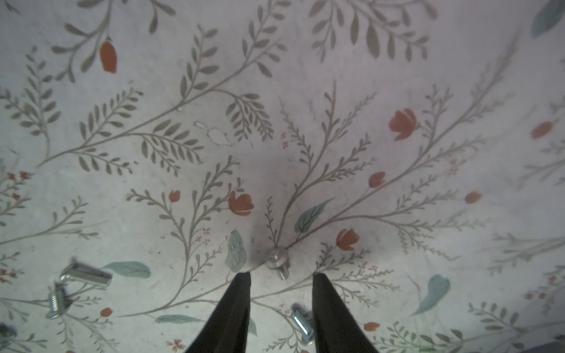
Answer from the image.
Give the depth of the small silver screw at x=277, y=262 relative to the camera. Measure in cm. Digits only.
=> 10.6
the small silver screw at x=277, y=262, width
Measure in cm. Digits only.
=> 1.2
